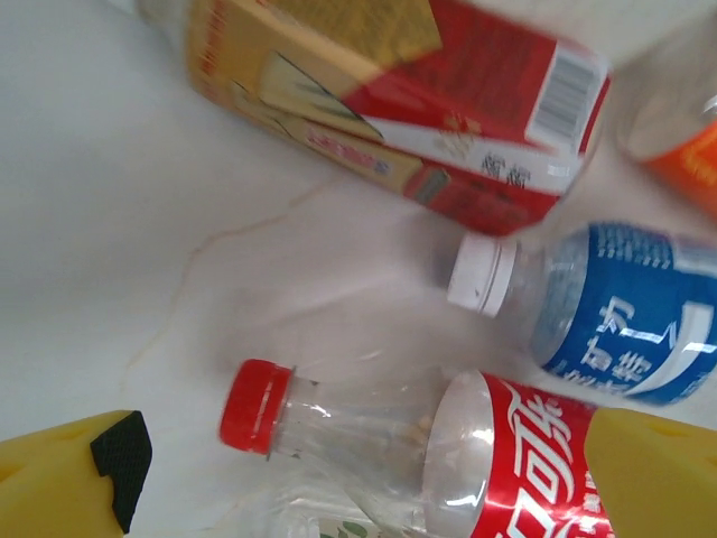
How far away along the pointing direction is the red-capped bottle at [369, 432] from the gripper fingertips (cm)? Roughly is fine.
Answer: Estimated 4 cm.
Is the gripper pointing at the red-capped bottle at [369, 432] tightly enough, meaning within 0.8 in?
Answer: No.
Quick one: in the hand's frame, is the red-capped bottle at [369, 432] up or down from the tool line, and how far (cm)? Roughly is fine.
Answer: The gripper should go 4 cm down.
